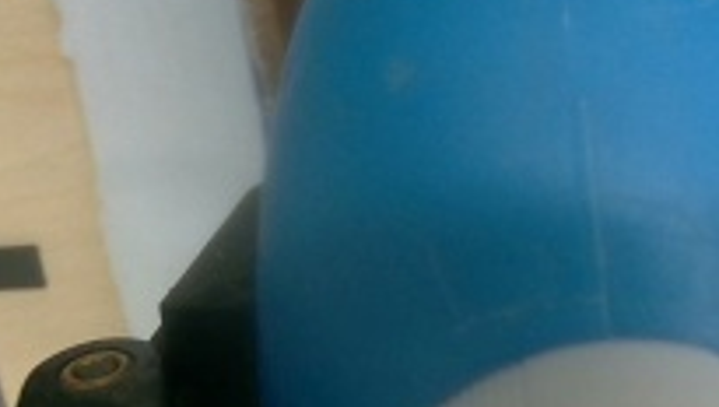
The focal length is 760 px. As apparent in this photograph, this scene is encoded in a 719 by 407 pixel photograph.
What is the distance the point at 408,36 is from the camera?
0.071 metres

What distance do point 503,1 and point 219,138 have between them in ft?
0.922

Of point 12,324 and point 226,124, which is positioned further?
point 12,324

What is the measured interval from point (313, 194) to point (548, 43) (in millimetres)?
26

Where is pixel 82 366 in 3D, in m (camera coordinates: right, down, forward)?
(-0.026, 0.016, 0.076)

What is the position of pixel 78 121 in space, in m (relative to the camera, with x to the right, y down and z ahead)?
(-0.123, -0.037, 0.358)

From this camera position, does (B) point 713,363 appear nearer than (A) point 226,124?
Yes

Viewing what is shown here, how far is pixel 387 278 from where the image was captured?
67mm

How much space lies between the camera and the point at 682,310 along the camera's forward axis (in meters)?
0.060

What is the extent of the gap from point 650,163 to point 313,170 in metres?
0.031

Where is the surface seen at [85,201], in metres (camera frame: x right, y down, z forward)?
(-0.124, -0.001, 0.370)

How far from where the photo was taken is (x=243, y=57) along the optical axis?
329 mm

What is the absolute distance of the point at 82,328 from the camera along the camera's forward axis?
1.278 ft

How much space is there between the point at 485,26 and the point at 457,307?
0.026 m

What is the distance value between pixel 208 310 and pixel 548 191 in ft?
0.122

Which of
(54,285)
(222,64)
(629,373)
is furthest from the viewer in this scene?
(54,285)

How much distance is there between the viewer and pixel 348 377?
2.65 inches

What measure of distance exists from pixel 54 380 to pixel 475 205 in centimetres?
4.2

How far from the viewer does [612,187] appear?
0.062 metres

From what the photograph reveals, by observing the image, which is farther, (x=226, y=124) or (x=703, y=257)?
(x=226, y=124)

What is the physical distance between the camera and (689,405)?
51 millimetres

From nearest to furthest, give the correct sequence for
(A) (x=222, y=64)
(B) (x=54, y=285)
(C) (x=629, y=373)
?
(C) (x=629, y=373) → (A) (x=222, y=64) → (B) (x=54, y=285)

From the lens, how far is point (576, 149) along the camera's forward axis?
6.3 centimetres
